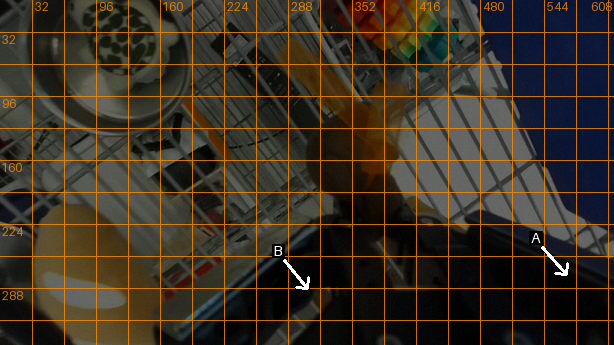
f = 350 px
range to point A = 4 inches
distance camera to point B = 5 inches
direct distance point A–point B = 3 inches
